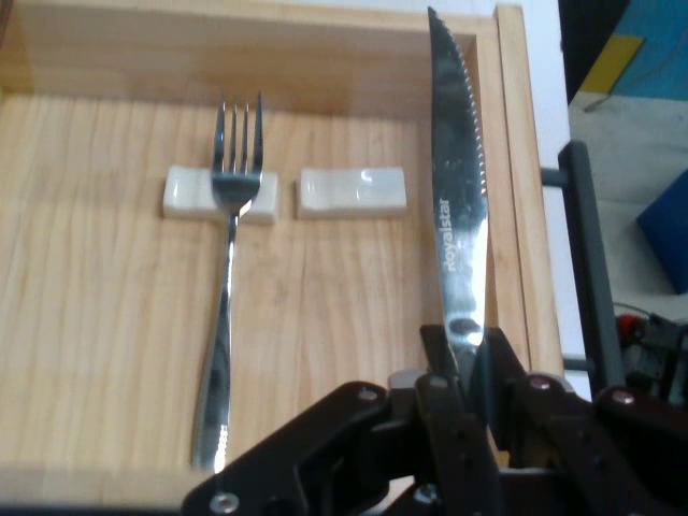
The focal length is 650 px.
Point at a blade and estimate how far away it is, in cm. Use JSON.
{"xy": [459, 199], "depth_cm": 17.9}
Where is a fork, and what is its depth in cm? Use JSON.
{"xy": [234, 187], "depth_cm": 41.8}
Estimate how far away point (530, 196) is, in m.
0.36
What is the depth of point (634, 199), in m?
1.19
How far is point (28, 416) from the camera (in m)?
0.38
